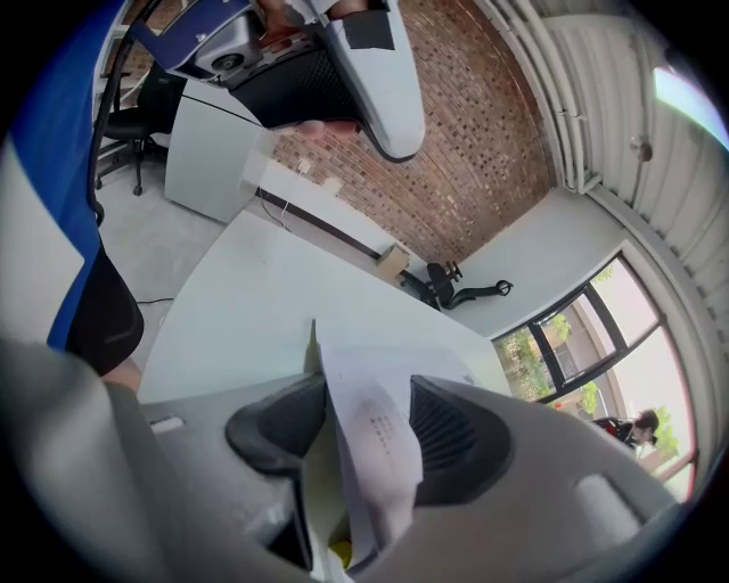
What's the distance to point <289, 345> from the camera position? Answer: About 0.11 metres.
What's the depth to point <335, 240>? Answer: About 1.84 metres.
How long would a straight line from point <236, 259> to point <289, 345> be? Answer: About 0.08 metres.
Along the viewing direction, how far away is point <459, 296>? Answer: About 1.85 metres.
